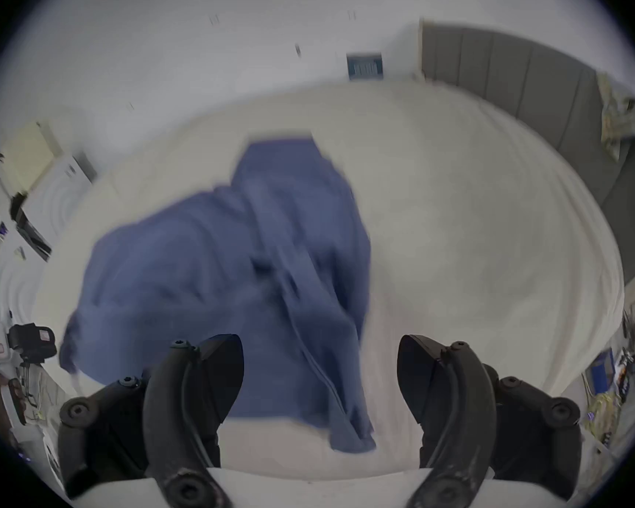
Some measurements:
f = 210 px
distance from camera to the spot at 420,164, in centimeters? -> roughly 29.7 cm
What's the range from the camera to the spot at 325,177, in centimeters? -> roughly 29.7 cm
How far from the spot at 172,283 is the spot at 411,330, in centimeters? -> roughly 30.2 cm
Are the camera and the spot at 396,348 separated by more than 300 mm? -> no
